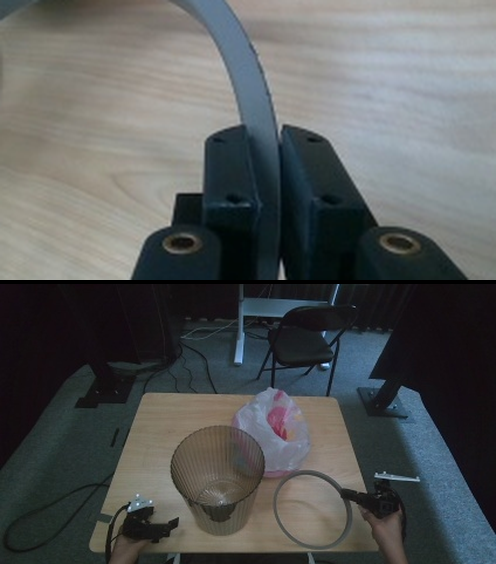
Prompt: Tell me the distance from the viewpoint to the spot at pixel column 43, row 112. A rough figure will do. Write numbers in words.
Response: two hundred eighty-five millimetres

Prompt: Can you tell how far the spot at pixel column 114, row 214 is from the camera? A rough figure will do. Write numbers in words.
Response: two hundred twenty-nine millimetres

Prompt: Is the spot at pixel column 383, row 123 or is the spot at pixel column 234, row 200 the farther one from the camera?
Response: the spot at pixel column 383, row 123

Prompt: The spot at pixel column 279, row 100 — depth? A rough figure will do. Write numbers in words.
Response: two hundred fifteen millimetres

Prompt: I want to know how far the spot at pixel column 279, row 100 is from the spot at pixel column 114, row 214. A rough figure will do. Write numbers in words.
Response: ninety-five millimetres

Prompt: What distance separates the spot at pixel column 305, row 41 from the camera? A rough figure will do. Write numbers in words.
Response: two hundred twenty-two millimetres

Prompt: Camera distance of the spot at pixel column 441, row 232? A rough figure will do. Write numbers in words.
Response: one hundred sixty-six millimetres

